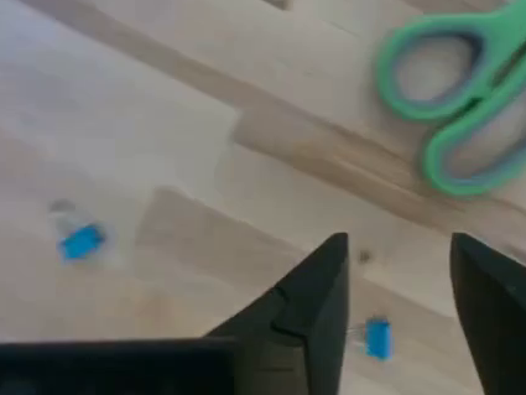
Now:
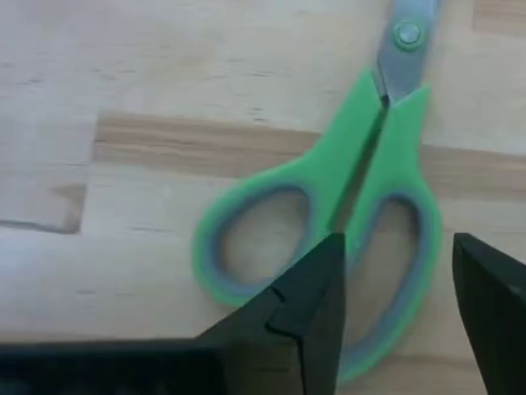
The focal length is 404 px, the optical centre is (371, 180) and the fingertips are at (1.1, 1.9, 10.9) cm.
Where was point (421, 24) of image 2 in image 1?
out of view
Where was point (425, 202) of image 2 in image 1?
out of view
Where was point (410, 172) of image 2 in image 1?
out of view
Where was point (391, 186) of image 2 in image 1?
out of view
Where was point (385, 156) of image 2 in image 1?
out of view
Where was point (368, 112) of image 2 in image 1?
out of view
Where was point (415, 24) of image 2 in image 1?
out of view
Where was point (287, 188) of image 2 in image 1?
[463, 36]
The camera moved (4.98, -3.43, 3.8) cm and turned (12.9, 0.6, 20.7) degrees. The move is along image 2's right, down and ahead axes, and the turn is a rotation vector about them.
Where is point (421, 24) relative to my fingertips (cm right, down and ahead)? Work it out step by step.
Match in image 1: out of view, so can't triangulate
Estimated depth: about 13.9 cm
Right of the camera = (x - centre x) * depth / focal length = (421 - 371) * 13.9 / 404 = 1.7 cm
Down from the camera = (y - centre y) * depth / focal length = (24 - 180) * 13.9 / 404 = -5.4 cm
From the fingertips = (right, down, depth) - fingertips = (1.7, -5.4, 13.9) - (1.1, 1.9, 10.9) = (0.6, -7.3, 3.0) cm
Between the fingers? no
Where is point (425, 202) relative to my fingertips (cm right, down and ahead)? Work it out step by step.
Match in image 1: out of view, so can't triangulate
Estimated depth: about 13.2 cm
Right of the camera = (x - centre x) * depth / focal length = (425 - 371) * 13.2 / 404 = 1.8 cm
Down from the camera = (y - centre y) * depth / focal length = (202 - 180) * 13.2 / 404 = 0.7 cm
From the fingertips = (right, down, depth) - fingertips = (1.8, 0.7, 13.2) - (1.1, 1.9, 10.9) = (0.7, -1.2, 2.3) cm
Between the fingers? no
